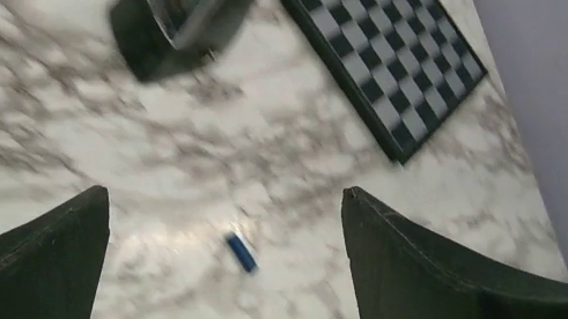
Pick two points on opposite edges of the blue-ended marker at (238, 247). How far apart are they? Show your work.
Physical span ≈ 4.2 cm
Endpoints: (229, 233), (252, 269)
Span in pixels = √((252 − 229)² + (269 − 233)²) = 43 px
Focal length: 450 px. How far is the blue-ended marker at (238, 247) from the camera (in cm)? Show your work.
Depth = focal length × physical span / span in pixels = 450 × 4.2 / 43 = 44.0 cm
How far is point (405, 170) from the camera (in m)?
0.607
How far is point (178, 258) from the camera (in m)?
0.418
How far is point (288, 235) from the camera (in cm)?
48.4
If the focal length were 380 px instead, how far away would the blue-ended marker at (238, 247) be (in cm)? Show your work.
Depth = focal length × physical span / span in pixels = 380 × 4.2 / 43 = 37.1 cm
